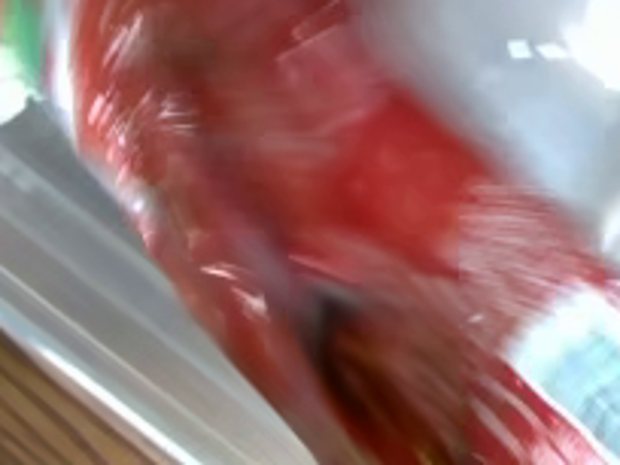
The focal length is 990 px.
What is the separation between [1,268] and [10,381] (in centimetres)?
3.4

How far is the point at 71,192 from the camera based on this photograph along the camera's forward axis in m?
0.308

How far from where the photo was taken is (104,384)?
31.2 centimetres

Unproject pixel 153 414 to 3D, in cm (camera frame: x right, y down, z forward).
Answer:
(-4.6, 5.5, 31.2)

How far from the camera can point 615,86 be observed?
306mm

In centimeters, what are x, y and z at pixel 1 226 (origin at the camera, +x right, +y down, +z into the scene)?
(-9.0, -0.2, 30.9)

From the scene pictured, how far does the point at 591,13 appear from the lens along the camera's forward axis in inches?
11.98

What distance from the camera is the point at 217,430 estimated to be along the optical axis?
1.024 feet

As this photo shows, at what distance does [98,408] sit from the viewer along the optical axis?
0.312 metres

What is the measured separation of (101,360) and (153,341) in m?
0.016

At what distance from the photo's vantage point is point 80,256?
1.011ft

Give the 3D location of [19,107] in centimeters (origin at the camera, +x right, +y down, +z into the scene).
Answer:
(-8.4, -3.7, 30.7)

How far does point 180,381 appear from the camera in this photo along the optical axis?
312 mm

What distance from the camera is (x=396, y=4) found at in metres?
0.305
